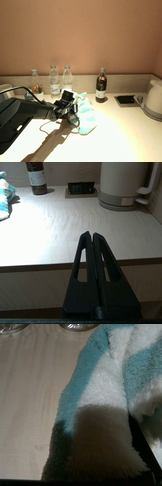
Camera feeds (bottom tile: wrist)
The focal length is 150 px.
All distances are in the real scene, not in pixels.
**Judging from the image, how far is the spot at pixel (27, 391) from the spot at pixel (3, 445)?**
0.055 m

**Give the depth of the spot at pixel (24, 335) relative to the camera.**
0.184 m

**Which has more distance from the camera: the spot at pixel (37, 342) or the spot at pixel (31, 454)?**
The spot at pixel (37, 342)

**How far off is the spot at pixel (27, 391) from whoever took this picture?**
0.154 m

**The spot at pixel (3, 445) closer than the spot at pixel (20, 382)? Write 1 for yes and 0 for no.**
1

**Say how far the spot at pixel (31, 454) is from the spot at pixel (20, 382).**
0.075 m

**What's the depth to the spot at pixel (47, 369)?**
0.161 m

